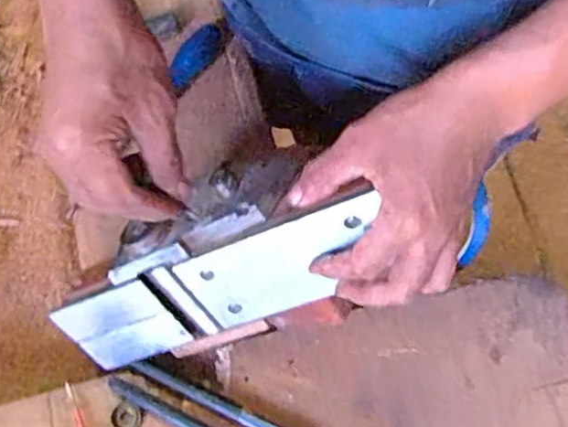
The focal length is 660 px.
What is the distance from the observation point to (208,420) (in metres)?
0.54

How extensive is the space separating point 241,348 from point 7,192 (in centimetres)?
35.3

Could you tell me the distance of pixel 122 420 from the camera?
54.6 cm

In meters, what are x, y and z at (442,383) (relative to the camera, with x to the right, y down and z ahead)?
(0.129, 0.139, 0.553)

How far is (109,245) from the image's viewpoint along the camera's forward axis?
1.987 ft

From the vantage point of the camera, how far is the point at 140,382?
55.9cm

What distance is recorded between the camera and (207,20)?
68.4 cm

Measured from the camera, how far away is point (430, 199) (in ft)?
1.33

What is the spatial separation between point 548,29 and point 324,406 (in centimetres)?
33.4

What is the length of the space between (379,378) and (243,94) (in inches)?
11.57

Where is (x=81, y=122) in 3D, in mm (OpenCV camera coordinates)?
(-112, -51, 360)

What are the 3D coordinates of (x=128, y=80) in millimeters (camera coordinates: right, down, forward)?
(-89, -76, 371)

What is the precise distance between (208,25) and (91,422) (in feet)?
1.30

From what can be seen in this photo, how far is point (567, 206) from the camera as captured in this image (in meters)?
1.36

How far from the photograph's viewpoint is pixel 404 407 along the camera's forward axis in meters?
0.55

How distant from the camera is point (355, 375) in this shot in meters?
0.56

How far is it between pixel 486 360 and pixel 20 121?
57.5cm

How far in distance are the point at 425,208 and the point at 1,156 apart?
547 millimetres
